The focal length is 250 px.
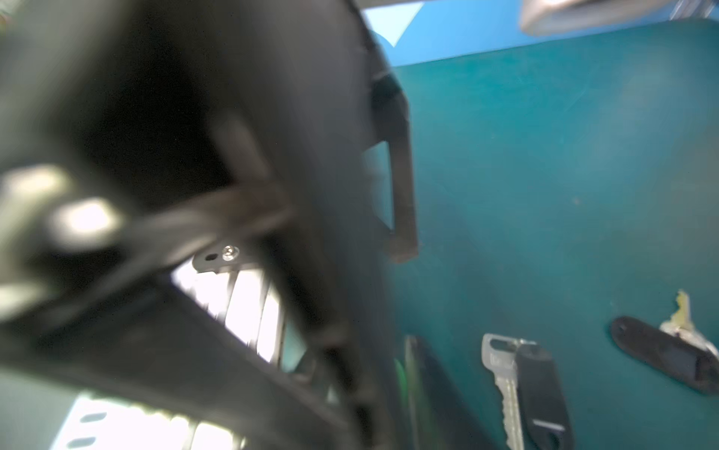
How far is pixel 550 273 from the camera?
0.620 ft

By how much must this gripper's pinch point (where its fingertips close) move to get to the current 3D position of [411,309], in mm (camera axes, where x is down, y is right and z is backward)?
(12, 34, -89)

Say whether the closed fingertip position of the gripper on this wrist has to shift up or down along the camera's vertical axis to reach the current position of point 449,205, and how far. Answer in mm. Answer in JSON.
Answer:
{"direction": "up", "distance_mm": 62}

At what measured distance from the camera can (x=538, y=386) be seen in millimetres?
145

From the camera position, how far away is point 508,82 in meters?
0.389

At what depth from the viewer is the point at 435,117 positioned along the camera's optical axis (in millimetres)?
347

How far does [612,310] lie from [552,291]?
0.034 meters

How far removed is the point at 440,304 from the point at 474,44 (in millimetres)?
461

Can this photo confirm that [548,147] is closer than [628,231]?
No

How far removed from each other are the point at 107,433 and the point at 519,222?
324mm

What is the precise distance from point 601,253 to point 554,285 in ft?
0.166

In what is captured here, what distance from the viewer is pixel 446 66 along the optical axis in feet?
1.485

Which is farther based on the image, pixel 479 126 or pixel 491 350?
pixel 479 126

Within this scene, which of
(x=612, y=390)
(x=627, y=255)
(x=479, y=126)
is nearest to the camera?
(x=612, y=390)

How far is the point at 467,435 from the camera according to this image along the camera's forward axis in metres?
0.056

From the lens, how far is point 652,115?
0.980 ft

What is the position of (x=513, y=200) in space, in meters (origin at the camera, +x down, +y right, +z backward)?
(-0.015, 0.147, -0.238)

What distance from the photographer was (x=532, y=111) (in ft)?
1.087

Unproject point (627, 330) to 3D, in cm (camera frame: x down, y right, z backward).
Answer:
(6.8, 17.0, -15.9)

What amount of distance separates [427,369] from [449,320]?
111 mm

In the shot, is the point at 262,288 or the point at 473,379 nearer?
the point at 473,379

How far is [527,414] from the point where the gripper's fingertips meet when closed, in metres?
0.109

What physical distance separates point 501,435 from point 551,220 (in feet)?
0.536

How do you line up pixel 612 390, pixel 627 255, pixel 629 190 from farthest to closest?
pixel 629 190, pixel 627 255, pixel 612 390

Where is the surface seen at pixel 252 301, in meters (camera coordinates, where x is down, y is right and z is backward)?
(0.062, -0.083, -0.197)

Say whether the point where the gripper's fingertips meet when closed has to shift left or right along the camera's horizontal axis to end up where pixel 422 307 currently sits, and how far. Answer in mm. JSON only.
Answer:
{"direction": "right", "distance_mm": 41}

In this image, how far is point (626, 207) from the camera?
21.9 centimetres
